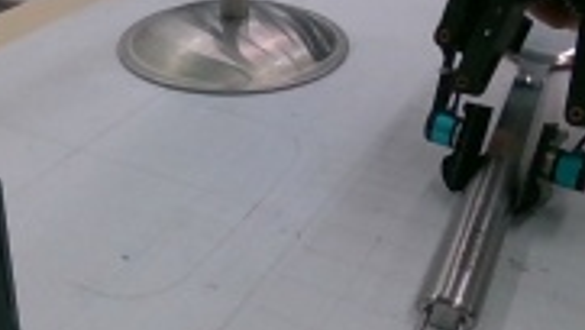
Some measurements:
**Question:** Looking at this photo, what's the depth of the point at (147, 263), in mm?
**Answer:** 276 millimetres

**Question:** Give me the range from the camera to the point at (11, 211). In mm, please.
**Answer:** 303 millimetres

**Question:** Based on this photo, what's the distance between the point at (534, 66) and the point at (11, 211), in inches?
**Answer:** 12.2 inches

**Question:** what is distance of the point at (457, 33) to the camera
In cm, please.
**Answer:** 30.4 centimetres

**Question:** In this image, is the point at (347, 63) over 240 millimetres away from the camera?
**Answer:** Yes

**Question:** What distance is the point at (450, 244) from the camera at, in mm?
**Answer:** 275 millimetres

